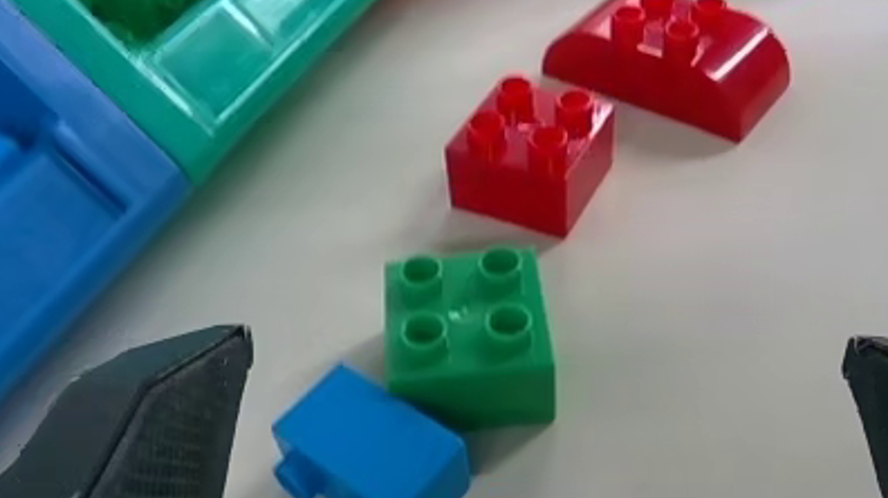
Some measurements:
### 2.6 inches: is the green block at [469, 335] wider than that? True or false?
False.

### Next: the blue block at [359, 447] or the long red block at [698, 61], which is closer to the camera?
The blue block.

